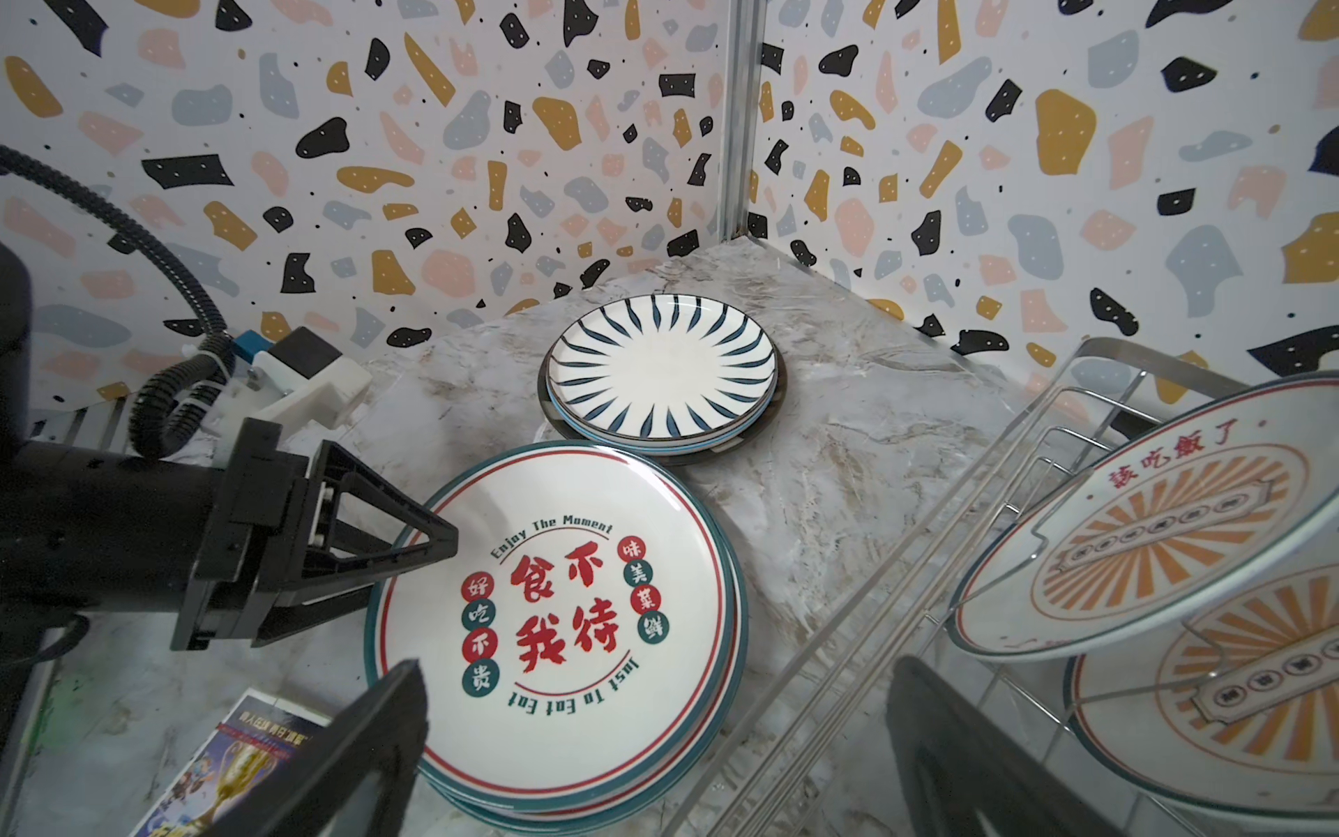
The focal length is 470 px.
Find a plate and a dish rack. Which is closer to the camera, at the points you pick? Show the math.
Plate: pixel (662, 367), depth ≈ 42.7 cm
Dish rack: pixel (802, 765), depth ≈ 23.8 cm
Comparison: 23.8 < 42.7
Answer: dish rack
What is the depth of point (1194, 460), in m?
0.236
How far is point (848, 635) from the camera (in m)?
0.284
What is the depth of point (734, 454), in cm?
38.8
